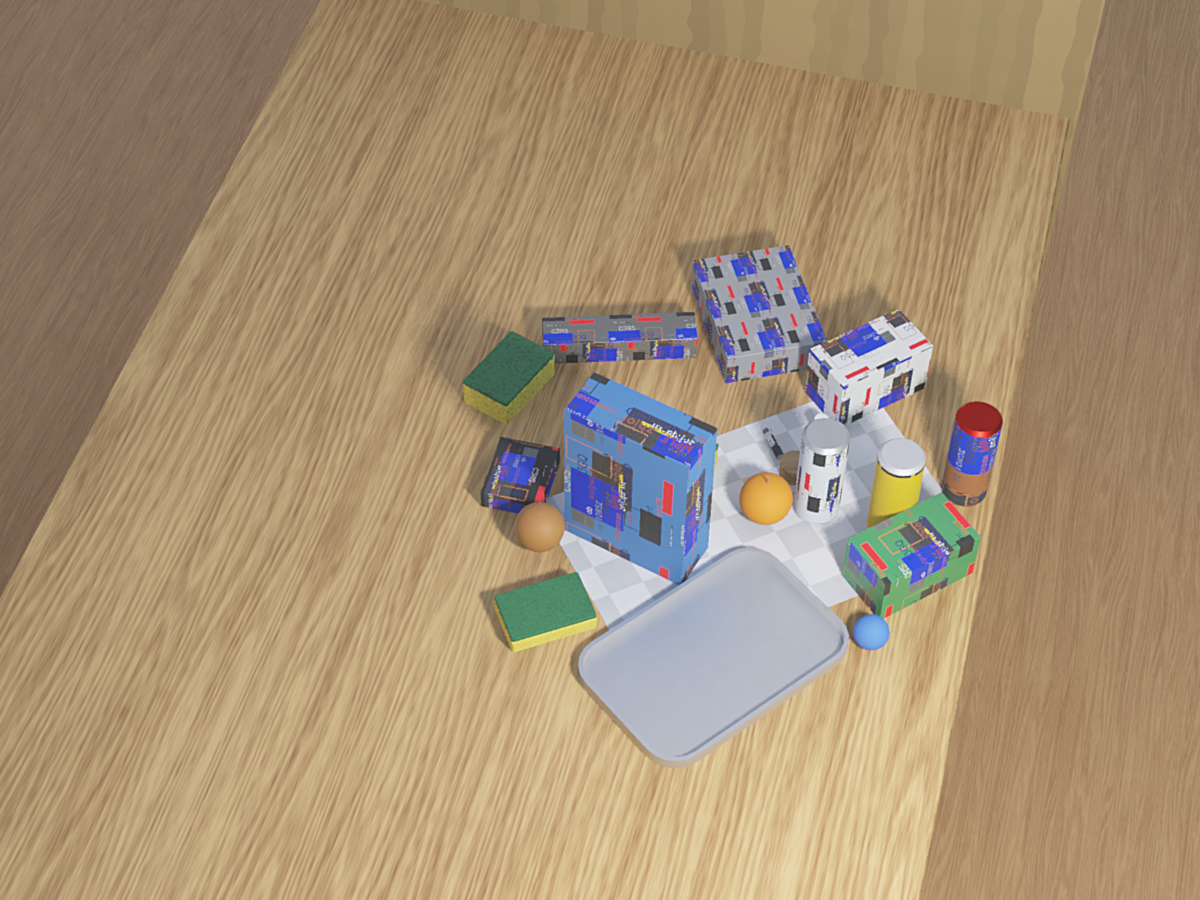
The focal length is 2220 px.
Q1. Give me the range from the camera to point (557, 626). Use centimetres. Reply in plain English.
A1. About 244 centimeters.

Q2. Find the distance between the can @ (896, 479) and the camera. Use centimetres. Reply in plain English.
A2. Around 245 centimeters.

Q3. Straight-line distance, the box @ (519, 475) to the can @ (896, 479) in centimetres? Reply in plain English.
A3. Somewhere around 44 centimeters.

